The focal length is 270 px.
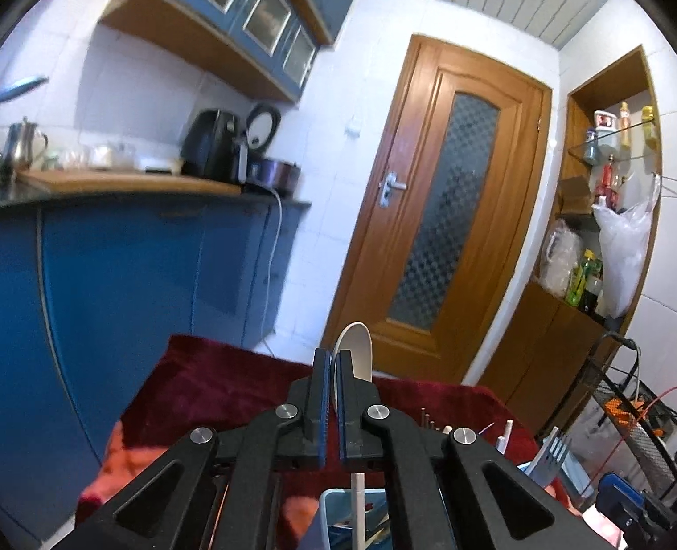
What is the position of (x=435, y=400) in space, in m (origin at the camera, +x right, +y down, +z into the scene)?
(0.160, 0.204, 0.399)

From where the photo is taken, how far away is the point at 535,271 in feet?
3.523

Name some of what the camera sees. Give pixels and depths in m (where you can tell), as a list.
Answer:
- holder (330, 502): 0.119 m
- white spoon (354, 350)

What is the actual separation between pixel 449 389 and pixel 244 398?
35.1cm

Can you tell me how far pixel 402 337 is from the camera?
1416 mm

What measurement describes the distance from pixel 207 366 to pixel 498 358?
4.246 ft

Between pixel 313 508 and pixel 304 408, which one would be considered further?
pixel 313 508

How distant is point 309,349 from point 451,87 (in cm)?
167.7

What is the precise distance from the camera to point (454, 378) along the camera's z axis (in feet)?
4.580

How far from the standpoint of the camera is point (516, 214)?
117.1 centimetres

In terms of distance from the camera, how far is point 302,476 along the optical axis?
21.5 cm

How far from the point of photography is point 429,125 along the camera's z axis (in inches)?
45.84

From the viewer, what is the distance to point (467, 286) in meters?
1.301

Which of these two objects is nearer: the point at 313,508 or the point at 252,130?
the point at 313,508

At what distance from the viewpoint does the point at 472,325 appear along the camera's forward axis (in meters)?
1.329

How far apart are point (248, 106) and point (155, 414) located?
1573 mm

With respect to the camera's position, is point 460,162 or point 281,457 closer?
point 281,457

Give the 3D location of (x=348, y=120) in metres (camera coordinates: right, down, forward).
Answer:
(0.054, -0.796, 1.263)
